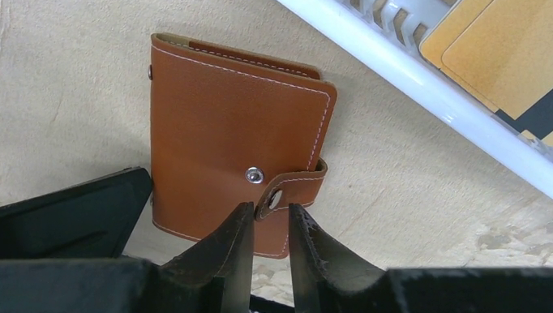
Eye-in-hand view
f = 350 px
The picture puts the brown leather snap wallet at <237, 151> at a depth of 15.8 centimetres.
When the surface at <89, 79> and the orange-yellow plastic cards at <521, 41> are compared by camera distance, the farther is the surface at <89, 79>.
Looking through the camera, the surface at <80, 35> is about 15.5 centimetres away.
Relative to the camera, the surface at <430, 77> sits at a depth of 10.5 centimetres.
Looking at the surface at <264, 263> and the surface at <73, 133>, the one further back is the surface at <264, 263>.
